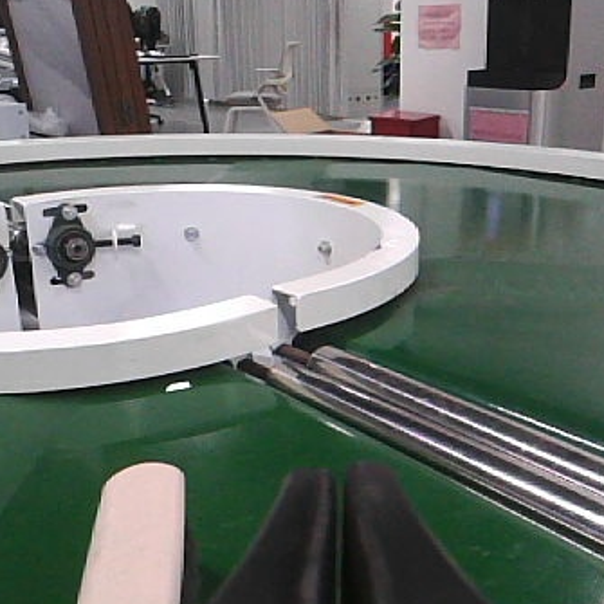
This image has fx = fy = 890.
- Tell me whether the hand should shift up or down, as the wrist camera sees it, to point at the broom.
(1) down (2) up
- (1)
